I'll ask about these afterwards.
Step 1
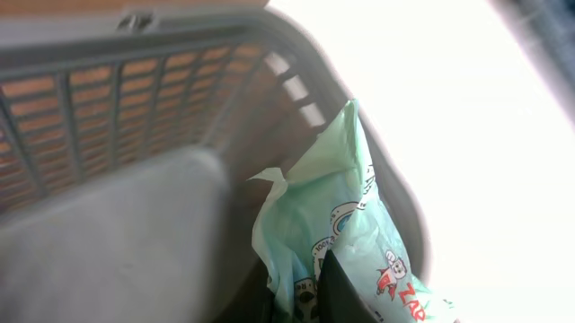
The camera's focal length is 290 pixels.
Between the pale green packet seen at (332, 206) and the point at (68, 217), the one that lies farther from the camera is the point at (68, 217).
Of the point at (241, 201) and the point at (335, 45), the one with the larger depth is the point at (335, 45).
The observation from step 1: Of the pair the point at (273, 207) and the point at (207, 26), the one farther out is the point at (207, 26).
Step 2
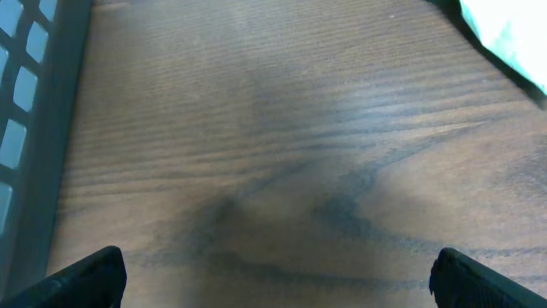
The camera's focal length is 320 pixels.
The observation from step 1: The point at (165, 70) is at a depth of 0.266 m.
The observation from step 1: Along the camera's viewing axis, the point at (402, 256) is 0.094 m out.
